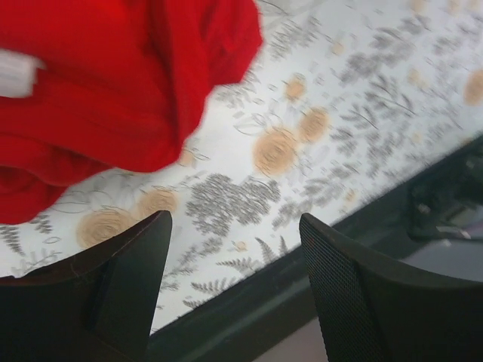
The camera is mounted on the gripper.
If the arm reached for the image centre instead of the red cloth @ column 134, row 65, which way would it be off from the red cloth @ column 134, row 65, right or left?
right

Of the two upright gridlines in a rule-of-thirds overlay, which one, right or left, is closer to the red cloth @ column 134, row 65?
left

